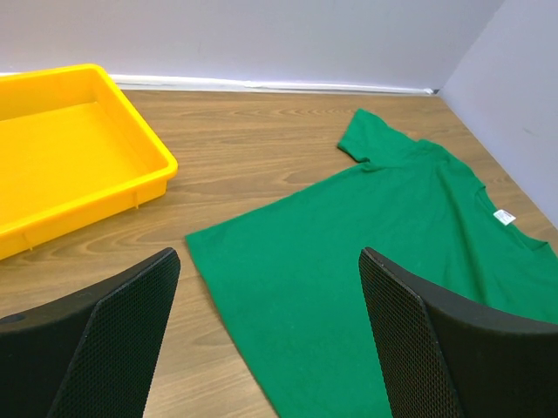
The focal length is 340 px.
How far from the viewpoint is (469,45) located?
855 mm

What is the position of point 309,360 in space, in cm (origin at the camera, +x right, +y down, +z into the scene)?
(3.3, 17.4, 40.3)

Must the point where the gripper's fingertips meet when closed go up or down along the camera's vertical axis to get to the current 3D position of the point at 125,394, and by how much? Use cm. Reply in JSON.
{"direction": "down", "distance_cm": 3.8}

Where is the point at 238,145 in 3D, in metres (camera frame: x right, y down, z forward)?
(-0.074, -0.117, 0.585)

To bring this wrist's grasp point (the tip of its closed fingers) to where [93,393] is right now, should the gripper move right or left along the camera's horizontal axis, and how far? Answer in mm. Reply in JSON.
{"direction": "left", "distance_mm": 41}

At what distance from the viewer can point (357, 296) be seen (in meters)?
0.47

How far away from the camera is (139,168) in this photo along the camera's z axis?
494 millimetres

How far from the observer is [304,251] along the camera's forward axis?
49.3cm

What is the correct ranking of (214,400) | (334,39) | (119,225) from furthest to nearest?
(334,39) > (119,225) > (214,400)

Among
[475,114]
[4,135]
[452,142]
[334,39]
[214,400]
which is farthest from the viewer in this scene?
[475,114]

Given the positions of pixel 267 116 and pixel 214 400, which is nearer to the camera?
pixel 214 400

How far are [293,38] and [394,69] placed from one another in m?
0.30

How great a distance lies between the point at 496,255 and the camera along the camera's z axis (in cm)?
59.3

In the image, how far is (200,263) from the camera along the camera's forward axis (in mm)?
438

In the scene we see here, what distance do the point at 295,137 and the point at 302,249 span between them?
246 millimetres

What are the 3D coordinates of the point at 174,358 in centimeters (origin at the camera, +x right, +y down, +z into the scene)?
(-11.5, 15.6, 36.5)

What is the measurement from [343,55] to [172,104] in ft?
1.29

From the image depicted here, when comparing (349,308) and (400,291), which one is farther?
(349,308)

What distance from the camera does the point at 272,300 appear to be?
17.09 inches

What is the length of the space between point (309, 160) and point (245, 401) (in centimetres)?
39.9

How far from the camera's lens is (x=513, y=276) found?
1.882ft

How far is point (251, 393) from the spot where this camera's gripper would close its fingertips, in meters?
0.28

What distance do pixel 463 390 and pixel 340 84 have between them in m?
0.83

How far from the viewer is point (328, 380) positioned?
0.40 metres

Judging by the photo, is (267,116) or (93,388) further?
(267,116)

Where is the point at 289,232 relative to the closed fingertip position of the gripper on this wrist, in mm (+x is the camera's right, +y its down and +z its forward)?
(17, 11, 356)

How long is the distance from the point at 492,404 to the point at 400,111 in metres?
0.83
